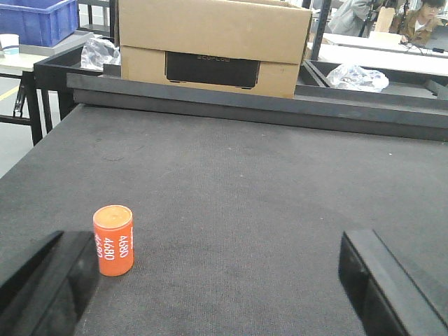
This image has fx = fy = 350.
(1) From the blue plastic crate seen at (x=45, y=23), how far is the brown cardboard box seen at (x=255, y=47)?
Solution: About 99.4 centimetres.
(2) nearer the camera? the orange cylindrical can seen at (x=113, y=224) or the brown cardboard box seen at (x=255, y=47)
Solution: The orange cylindrical can.
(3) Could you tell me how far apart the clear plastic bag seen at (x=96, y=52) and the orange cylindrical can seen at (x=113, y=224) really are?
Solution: About 118.1 centimetres.
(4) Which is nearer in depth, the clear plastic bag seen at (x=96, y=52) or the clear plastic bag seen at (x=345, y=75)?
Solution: The clear plastic bag seen at (x=96, y=52).
